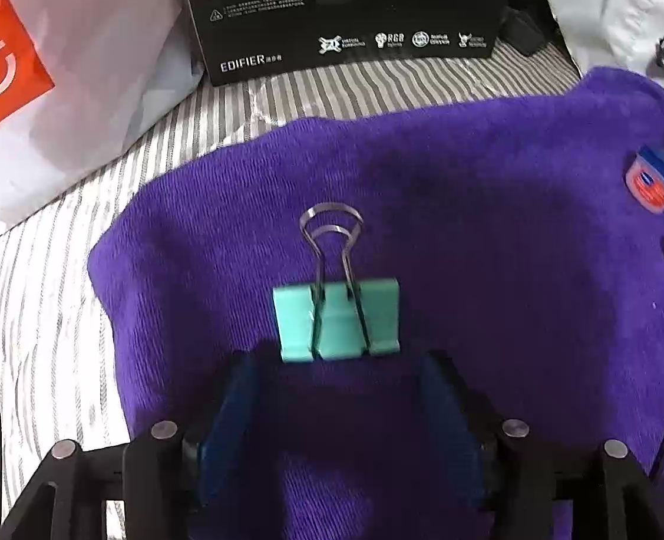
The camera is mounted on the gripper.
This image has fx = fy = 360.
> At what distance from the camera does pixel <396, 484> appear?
about 10.5 cm
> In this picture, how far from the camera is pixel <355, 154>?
about 13.8 cm
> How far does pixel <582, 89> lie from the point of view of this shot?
about 17.4 cm
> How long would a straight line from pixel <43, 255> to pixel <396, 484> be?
about 21.1 cm
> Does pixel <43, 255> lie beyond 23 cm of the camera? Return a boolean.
false
